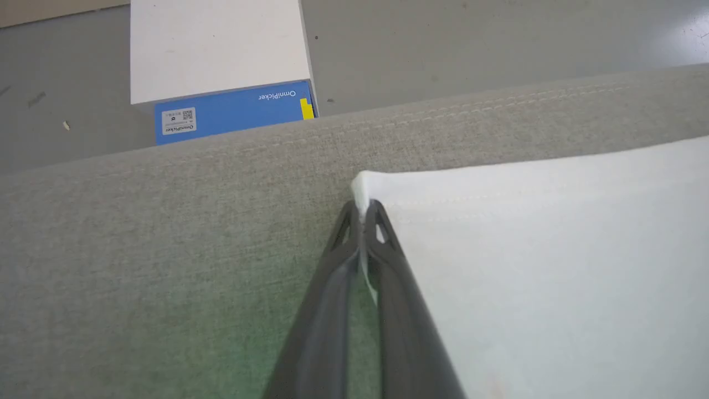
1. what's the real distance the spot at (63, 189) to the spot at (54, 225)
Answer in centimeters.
1.6 cm
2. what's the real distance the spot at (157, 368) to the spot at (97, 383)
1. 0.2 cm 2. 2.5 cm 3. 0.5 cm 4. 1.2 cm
2. 2.5 cm
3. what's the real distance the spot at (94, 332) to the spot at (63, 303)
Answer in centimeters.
1.8 cm
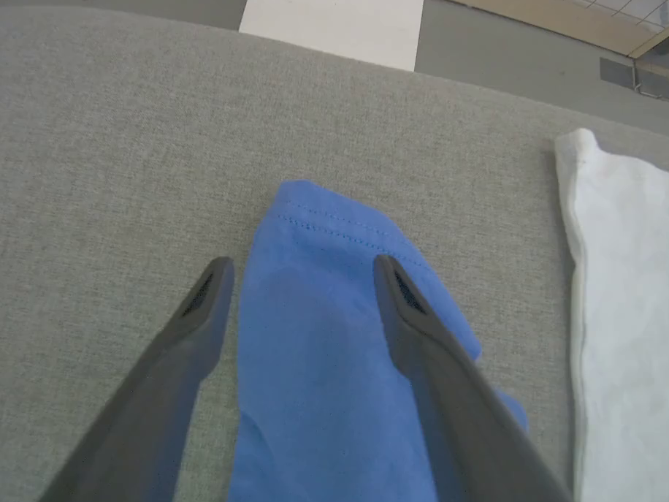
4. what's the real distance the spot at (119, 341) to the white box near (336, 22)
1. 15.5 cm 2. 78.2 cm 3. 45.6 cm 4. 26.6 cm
3. 45.6 cm
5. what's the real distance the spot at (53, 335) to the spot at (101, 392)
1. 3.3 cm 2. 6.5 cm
1. 3.3 cm
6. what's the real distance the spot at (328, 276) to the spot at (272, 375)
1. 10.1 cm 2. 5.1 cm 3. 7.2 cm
2. 5.1 cm
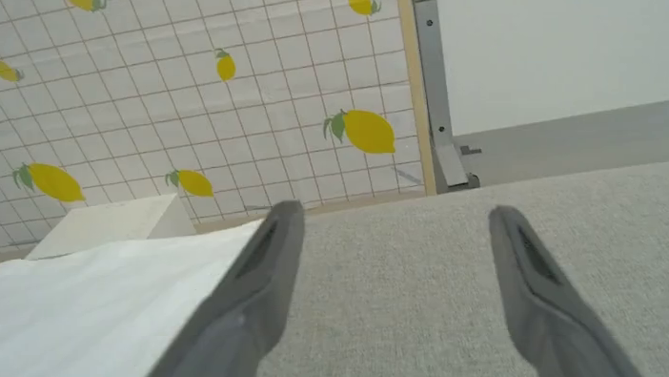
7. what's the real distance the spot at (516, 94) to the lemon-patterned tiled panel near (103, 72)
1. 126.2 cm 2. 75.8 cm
2. 75.8 cm
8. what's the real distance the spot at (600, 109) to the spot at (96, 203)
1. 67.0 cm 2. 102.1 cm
2. 102.1 cm
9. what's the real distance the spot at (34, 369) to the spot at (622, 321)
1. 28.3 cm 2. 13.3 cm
1. 28.3 cm
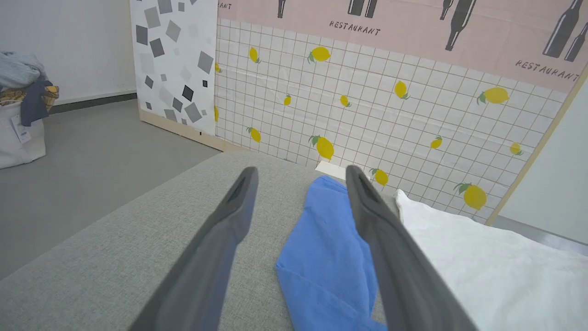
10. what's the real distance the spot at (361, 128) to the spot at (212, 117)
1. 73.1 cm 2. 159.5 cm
1. 73.1 cm
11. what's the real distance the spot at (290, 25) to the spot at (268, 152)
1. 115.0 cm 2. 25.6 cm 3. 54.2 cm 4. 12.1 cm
3. 54.2 cm
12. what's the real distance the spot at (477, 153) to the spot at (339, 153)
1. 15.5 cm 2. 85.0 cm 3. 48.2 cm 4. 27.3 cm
3. 48.2 cm
